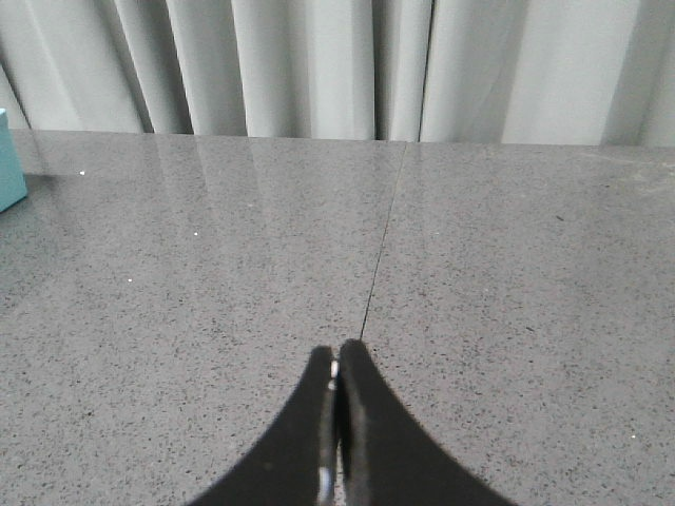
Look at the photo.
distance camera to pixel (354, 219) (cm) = 54
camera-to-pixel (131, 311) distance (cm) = 43
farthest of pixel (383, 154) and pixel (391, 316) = pixel (383, 154)
